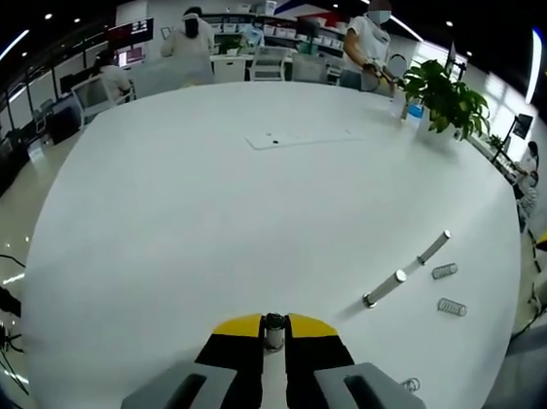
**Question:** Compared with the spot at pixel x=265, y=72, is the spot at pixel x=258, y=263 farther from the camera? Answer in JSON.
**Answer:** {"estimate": false}

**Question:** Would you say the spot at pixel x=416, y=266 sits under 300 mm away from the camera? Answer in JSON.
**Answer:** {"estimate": true}

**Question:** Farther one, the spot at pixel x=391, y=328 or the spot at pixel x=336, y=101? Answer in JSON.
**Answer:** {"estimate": "spot at pixel x=336, y=101"}

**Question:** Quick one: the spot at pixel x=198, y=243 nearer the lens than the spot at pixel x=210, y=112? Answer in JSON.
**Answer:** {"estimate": true}

